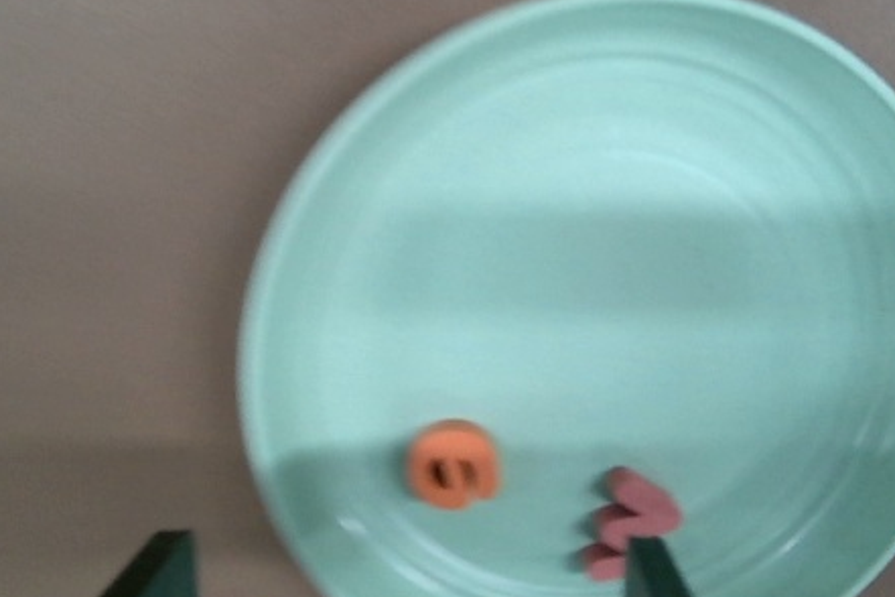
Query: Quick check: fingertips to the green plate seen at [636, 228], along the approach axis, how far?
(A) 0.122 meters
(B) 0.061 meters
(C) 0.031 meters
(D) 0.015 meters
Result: B
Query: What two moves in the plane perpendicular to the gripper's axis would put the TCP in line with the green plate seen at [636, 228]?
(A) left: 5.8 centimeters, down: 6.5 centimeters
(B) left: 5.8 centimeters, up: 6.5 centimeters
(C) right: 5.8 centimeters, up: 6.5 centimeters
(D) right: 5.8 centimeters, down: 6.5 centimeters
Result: C
